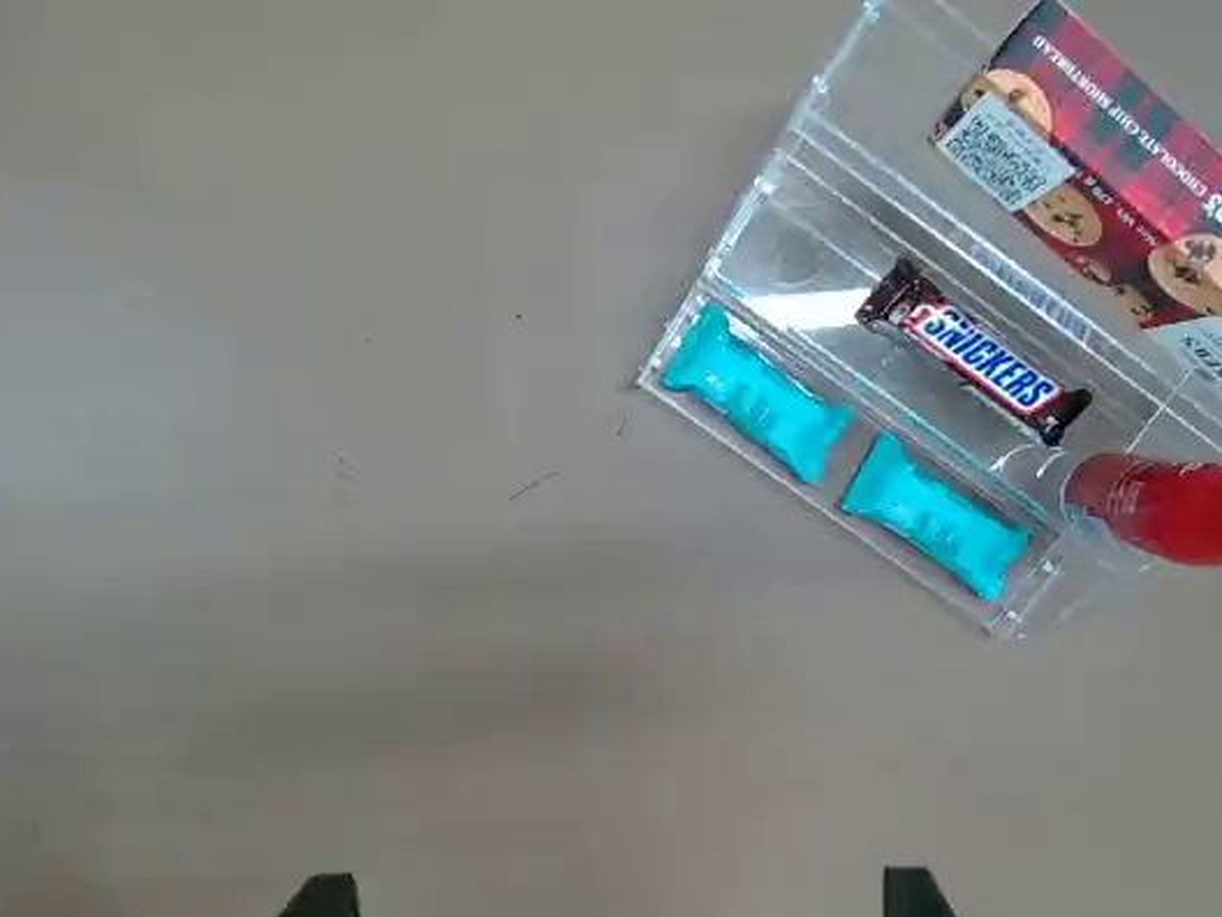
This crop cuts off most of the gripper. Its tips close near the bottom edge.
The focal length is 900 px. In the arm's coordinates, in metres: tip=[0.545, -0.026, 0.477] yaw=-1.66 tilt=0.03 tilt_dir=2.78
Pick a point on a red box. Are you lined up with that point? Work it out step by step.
Red box: pixel (1070, 140)
Spot straight below the gripper: (674, 539)
Offset right in the image ≈ 0.165 m
Offset up in the image ≈ 0.191 m
Image right, in the arm's axes = (cos(yaw), sin(yaw)) = (cos(-1.66), sin(-1.66)) = (-0.089, -0.996)
Image up, in the arm's axes = (-sin(yaw), cos(yaw)) = (0.996, -0.089)
Move = offset right · image right + offset up · image up = 0.165 · (-0.089, -0.996) + 0.191 · (0.996, -0.089) = (0.176, -0.181) m
Goal = tip + move = (0.545, -0.026) + (0.176, -0.181) = (0.721, -0.207) m
Length of the move = √(0.176² + (-0.181)²) = 0.252 m
Lined up (within 0.02 m)? 0.252 ≥ 0.02, so no
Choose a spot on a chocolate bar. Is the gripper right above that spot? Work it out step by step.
Chocolate bar: pixel (910, 306)
Spot straight below the gripper: (674, 539)
Offset right in the image ≈ 0.136 m
Offset up in the image ≈ 0.144 m
Image right, in the arm's axes = (cos(yaw), sin(yaw)) = (cos(-1.66), sin(-1.66)) = (-0.089, -0.996)
Image up, in the arm's axes = (-sin(yaw), cos(yaw)) = (0.996, -0.089)
Move = offset right · image right + offset up · image up = 0.136 · (-0.089, -0.996) + 0.144 · (0.996, -0.089) = (0.131, -0.148) m
Goal = tip + move = (0.545, -0.026) + (0.131, -0.148) = (0.676, -0.174) m
Length of the move = √(0.131² + (-0.148)²) = 0.198 m
Lined up (within 0.02 m)? 0.198 ≥ 0.02, so no
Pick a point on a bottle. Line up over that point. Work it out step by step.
Bottle: pixel (1202, 515)
Spot straight below the gripper: (674, 539)
Offset right in the image ≈ 0.249 m
Offset up in the image ≈ 0.036 m
Image right, in the arm's axes = (cos(yaw), sin(yaw)) = (cos(-1.66), sin(-1.66)) = (-0.089, -0.996)
Image up, in the arm's axes = (-sin(yaw), cos(yaw)) = (0.996, -0.089)
Move = offset right · image right + offset up · image up = 0.249 · (-0.089, -0.996) + 0.036 · (0.996, -0.089) = (0.014, -0.251) m
Goal = tip + move = (0.545, -0.026) + (0.014, -0.251) = (0.559, -0.277) m
Length of the move = √(0.014² + (-0.251)²) = 0.251 m
Lined up before the move (within 0.02 m)? 0.251 ≥ 0.02, so no
